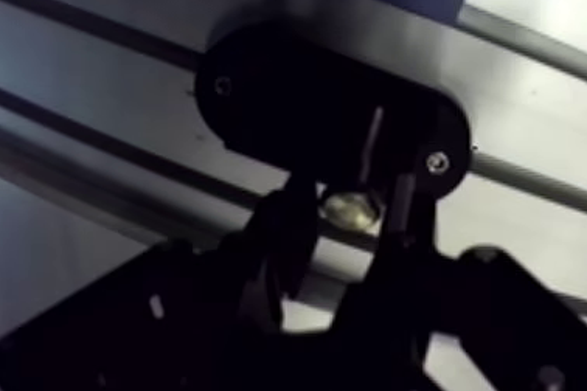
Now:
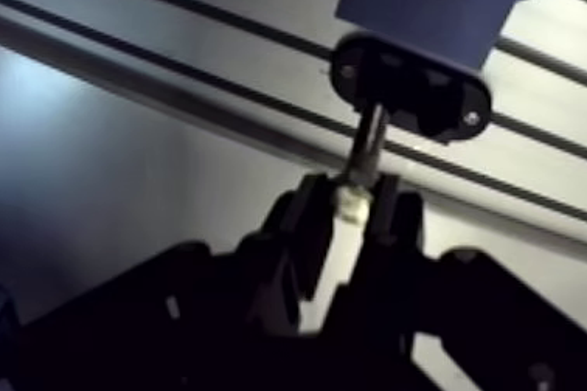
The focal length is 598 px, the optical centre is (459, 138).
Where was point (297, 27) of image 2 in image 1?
[144, 15]
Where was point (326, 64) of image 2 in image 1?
[189, 76]
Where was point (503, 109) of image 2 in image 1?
[487, 146]
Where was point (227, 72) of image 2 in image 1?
[53, 99]
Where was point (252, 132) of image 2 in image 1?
[93, 198]
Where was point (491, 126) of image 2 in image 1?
[470, 179]
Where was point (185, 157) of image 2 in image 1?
[9, 235]
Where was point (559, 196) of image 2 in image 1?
[582, 289]
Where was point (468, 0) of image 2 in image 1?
out of view
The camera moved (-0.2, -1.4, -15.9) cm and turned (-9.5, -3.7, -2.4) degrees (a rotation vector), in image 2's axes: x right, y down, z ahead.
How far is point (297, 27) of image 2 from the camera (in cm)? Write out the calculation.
Match in image 1: (144, 15)
Lens distortion: too large to triangulate
Depth ≈ 35.0 cm
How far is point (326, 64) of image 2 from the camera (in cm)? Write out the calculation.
Match in image 1: (189, 76)
Lens distortion: too large to triangulate
Depth ≈ 36.4 cm
